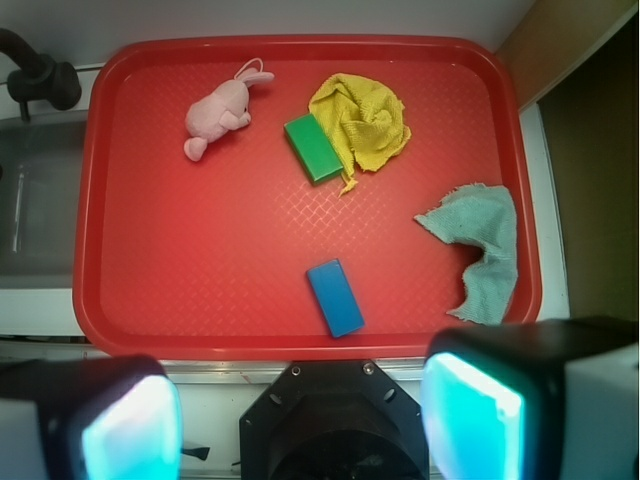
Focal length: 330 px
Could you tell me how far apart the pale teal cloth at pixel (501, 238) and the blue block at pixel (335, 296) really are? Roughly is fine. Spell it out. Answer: One hundred forty-nine millimetres.
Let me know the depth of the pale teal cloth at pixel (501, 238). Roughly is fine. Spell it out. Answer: Two hundred seventy-two millimetres.
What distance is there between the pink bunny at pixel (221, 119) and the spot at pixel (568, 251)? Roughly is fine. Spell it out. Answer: Three hundred forty-two millimetres.
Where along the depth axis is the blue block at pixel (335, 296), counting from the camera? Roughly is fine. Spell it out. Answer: Two hundred seventy-one millimetres.
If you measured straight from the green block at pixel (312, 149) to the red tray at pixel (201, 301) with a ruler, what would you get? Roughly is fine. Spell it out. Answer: One hundred sixty-three millimetres.
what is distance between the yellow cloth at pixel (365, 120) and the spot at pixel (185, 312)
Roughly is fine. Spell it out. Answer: Two hundred twenty millimetres.
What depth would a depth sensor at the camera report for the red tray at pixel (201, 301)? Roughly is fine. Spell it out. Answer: Two hundred eighty-four millimetres.
